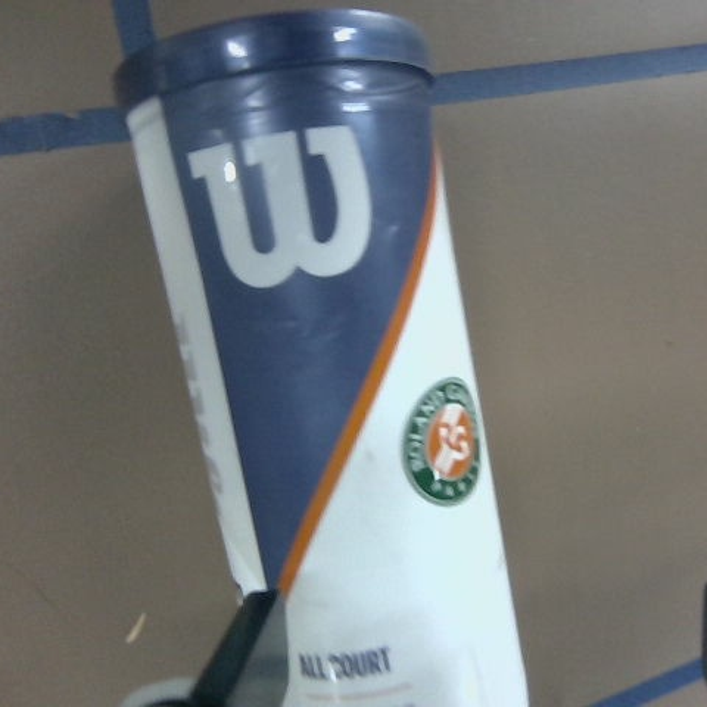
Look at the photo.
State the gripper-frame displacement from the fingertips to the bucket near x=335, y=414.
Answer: 0.035 metres left, then 0.044 metres up, then 0.001 metres back.
